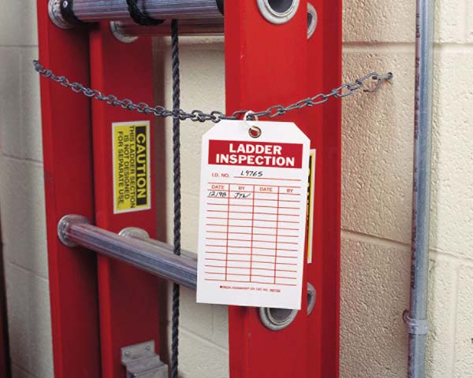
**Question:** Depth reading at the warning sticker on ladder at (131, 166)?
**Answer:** 1.55 m

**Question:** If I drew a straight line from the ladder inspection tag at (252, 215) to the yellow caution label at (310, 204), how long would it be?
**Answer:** 0.13 m

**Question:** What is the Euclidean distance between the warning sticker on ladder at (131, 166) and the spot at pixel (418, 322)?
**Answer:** 0.49 m

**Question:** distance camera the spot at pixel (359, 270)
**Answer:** 1.34 m

